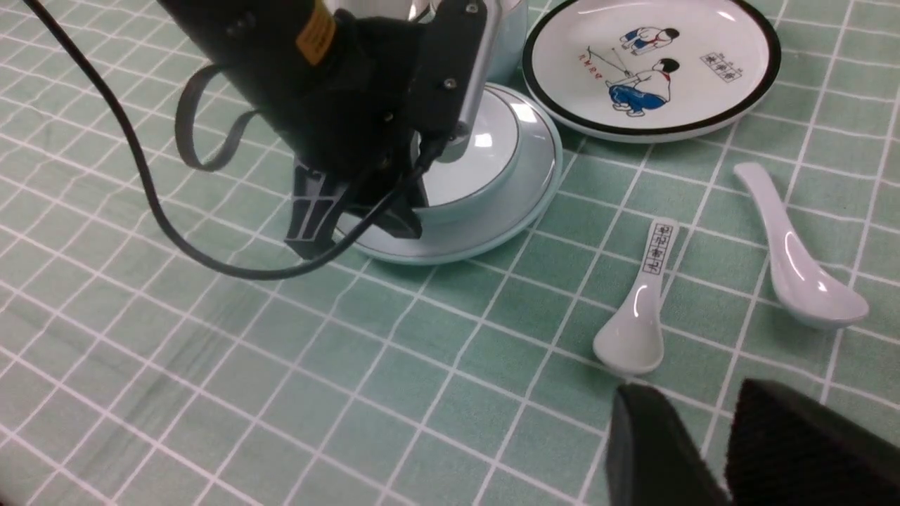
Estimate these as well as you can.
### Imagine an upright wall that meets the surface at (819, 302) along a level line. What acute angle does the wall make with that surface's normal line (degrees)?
17

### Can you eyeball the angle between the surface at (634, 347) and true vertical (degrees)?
67

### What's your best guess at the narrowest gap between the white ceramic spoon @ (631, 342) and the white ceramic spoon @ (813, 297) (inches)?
1.9

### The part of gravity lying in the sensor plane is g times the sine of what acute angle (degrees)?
38

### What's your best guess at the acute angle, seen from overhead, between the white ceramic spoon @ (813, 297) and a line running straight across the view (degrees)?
81

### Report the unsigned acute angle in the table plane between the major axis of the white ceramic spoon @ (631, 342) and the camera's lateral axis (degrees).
61

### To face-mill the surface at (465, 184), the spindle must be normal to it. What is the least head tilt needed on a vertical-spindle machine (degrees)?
9

